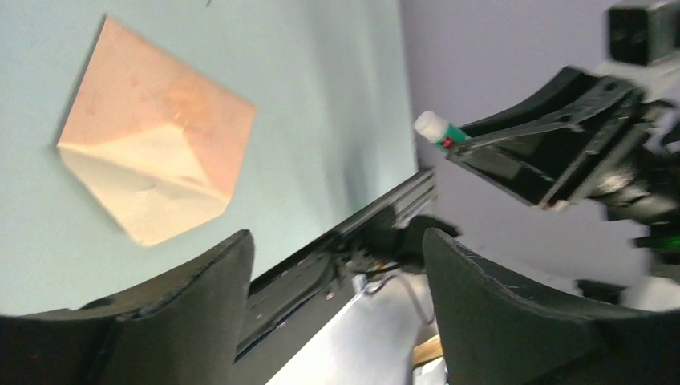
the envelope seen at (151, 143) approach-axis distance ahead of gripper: 155 millimeters.
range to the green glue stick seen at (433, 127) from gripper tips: 133 millimeters.
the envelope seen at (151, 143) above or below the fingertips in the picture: Above.
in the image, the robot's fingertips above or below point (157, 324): Above.
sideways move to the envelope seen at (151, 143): 172 millimeters to the left.
